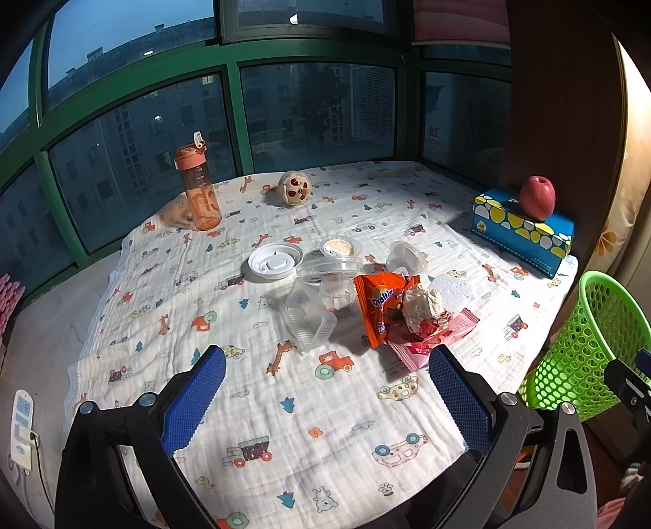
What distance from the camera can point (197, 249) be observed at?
498 millimetres

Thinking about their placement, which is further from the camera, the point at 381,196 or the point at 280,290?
the point at 381,196

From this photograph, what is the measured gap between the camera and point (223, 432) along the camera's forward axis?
21.6 centimetres

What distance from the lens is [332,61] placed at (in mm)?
564

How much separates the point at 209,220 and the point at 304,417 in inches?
19.77

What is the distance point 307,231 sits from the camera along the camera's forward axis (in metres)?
0.512

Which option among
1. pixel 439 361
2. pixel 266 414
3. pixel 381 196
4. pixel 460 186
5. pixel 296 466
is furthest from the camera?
pixel 460 186

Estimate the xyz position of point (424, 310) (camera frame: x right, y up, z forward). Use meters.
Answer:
(0.106, -0.035, 0.250)

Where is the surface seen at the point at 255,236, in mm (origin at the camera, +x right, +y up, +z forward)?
(-148, 86, 517)

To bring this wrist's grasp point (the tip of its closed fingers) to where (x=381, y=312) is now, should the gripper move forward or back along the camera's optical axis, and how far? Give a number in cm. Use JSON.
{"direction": "forward", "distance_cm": 13.1}

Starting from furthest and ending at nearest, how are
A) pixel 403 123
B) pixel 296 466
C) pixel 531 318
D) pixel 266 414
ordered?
pixel 403 123
pixel 531 318
pixel 266 414
pixel 296 466

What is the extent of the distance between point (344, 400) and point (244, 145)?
666 mm

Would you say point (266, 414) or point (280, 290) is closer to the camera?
point (266, 414)

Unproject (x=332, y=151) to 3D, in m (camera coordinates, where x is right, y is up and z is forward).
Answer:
(0.025, 0.421, 0.770)

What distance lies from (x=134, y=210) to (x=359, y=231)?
636mm

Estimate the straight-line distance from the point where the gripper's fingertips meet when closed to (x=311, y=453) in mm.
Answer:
154

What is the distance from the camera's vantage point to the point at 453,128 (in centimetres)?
74.8

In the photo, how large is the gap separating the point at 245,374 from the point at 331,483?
0.529ft

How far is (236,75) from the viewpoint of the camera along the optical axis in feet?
1.550

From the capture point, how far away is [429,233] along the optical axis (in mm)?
480

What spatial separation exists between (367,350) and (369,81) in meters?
0.846

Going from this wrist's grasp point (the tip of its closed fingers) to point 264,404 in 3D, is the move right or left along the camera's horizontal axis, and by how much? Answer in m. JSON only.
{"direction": "left", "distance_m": 0.066}

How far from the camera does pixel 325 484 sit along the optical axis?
0.565ft

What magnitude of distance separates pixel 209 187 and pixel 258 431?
0.516 meters

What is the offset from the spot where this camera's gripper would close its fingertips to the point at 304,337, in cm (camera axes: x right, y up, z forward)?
(-2.4, -4.0, 17.2)

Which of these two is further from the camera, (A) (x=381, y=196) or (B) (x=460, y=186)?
(B) (x=460, y=186)

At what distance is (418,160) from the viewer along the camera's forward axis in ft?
2.878
